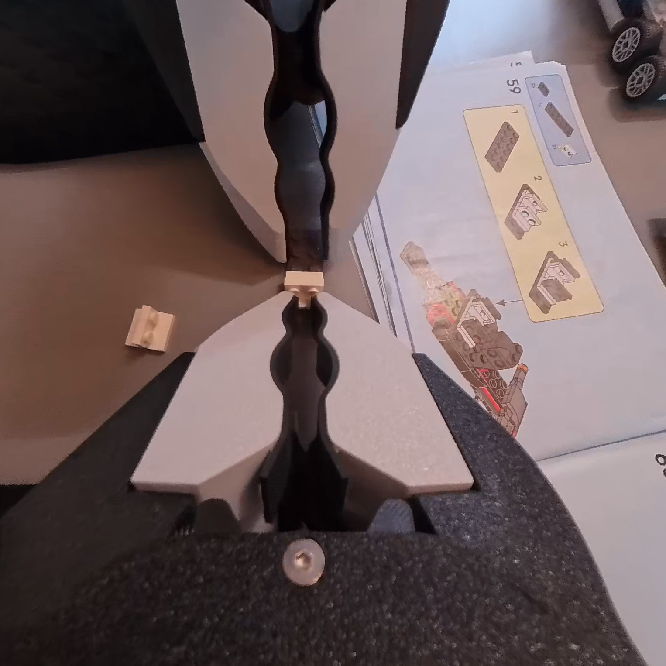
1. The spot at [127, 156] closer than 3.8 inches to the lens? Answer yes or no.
no
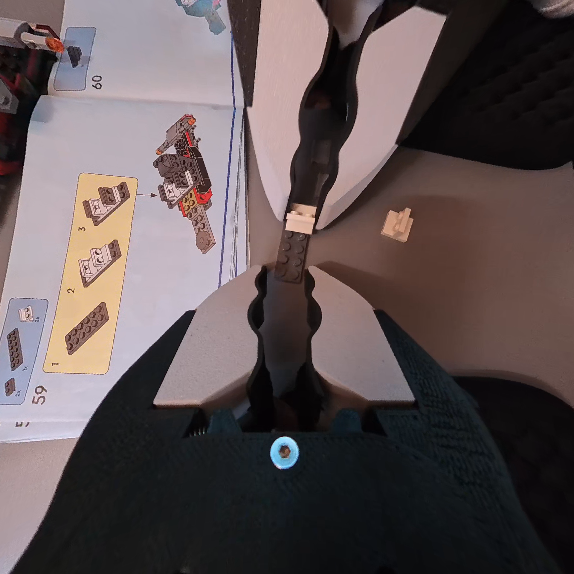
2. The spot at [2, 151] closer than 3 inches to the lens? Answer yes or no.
no
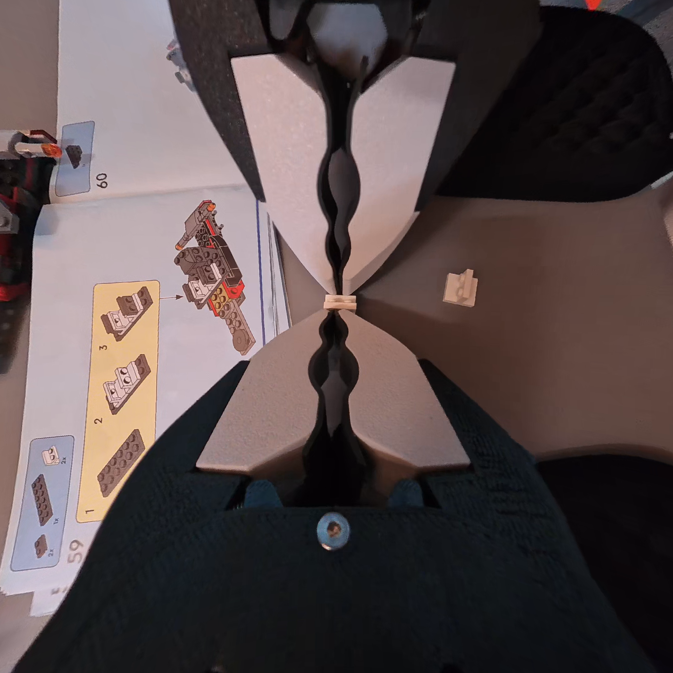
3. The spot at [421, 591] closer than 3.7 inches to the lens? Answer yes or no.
yes
